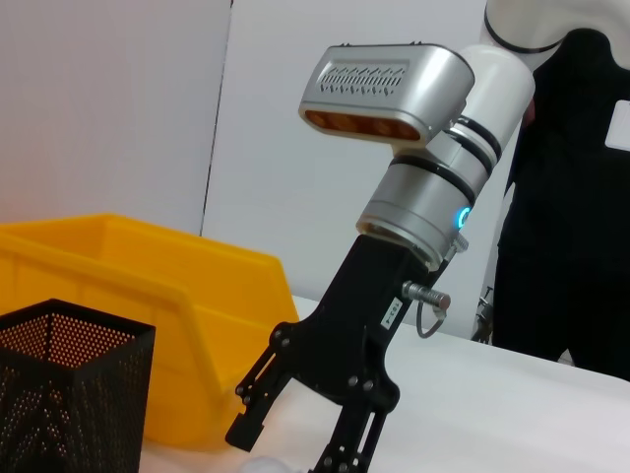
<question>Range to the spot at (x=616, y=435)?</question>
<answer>The spot at (x=616, y=435) sits about 56.8cm away.</answer>
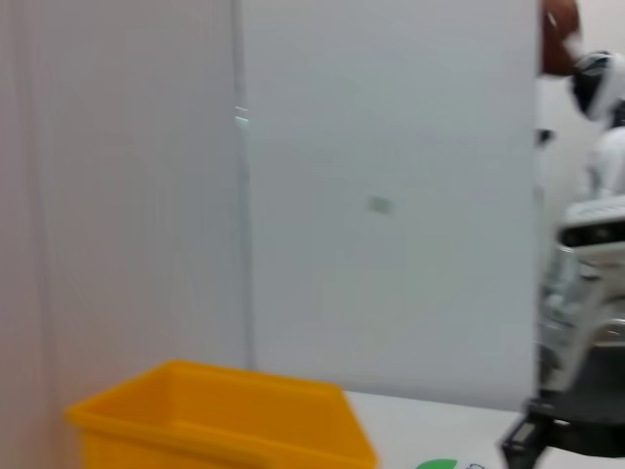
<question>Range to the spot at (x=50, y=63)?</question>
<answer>The spot at (x=50, y=63) sits about 50.1cm away.</answer>
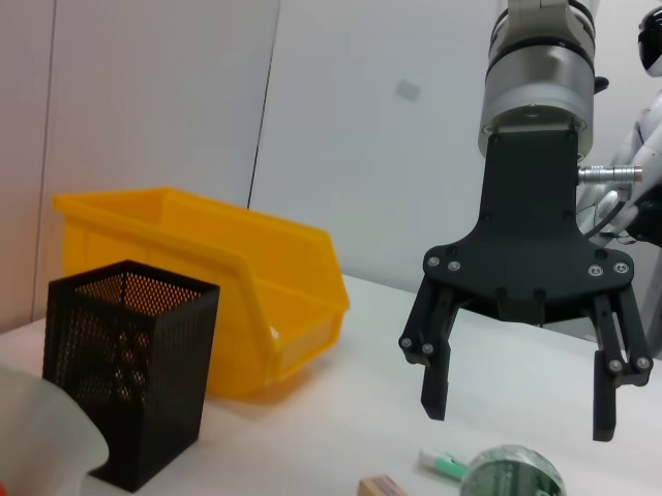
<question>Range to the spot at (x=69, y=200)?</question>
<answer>The spot at (x=69, y=200) sits about 50.0cm away.</answer>
